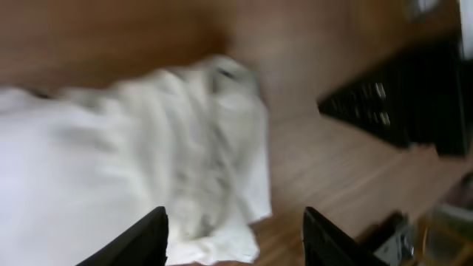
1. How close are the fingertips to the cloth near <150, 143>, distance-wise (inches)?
6.0
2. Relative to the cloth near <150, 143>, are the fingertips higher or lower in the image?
lower
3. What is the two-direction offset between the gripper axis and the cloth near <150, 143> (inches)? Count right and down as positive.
[-3.2, 1.4]
